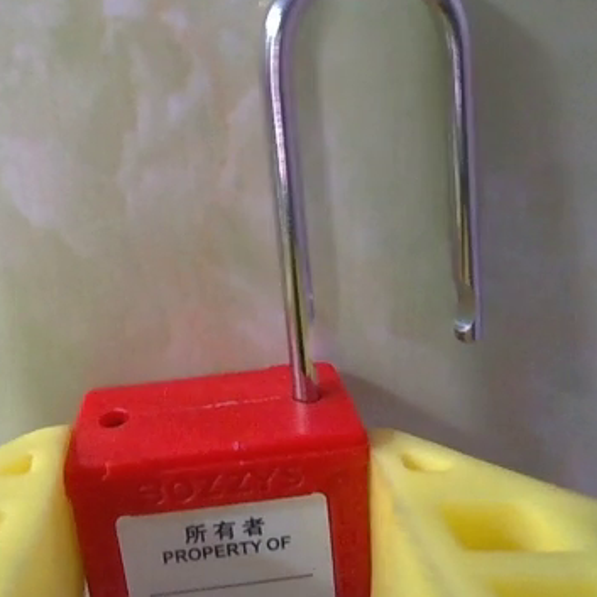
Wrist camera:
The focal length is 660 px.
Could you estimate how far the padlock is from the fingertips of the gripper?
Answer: 1.3 cm
